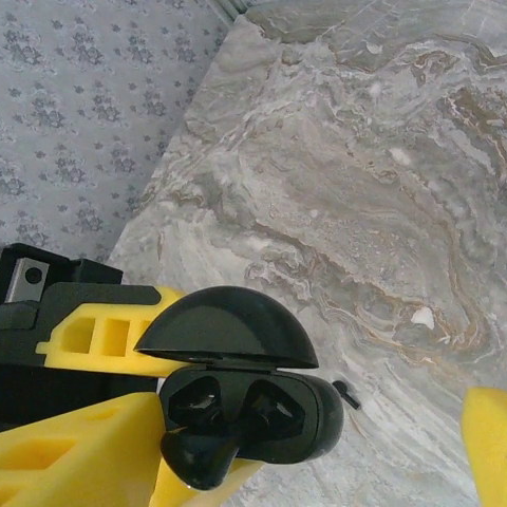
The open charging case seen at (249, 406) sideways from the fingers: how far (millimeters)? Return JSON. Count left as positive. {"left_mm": 16}
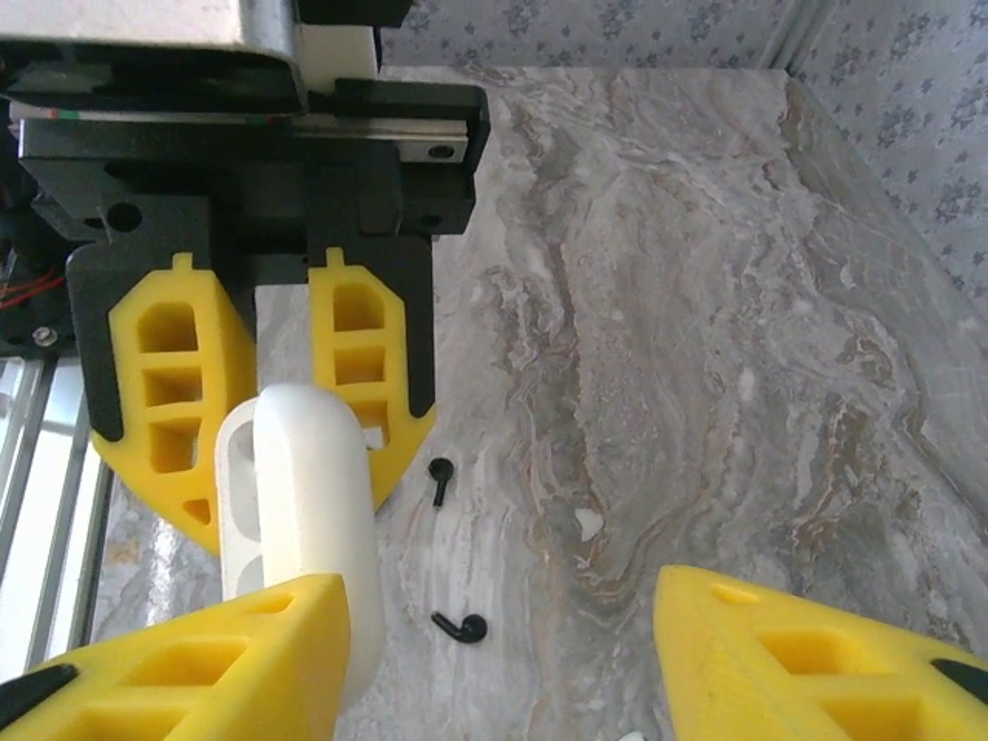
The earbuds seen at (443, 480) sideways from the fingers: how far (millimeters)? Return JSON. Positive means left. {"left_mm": 34}
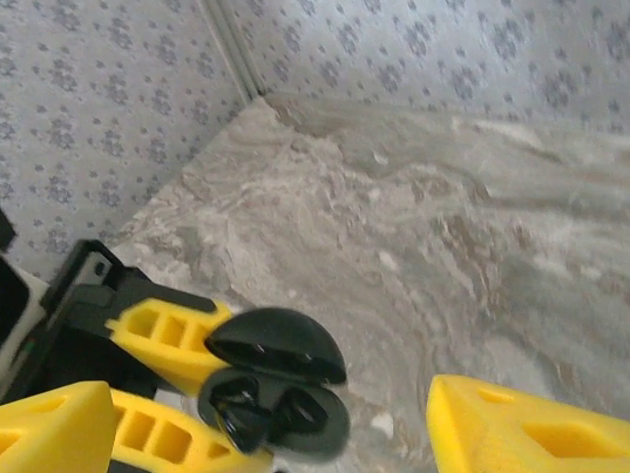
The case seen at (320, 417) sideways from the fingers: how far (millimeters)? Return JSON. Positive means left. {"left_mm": -16}
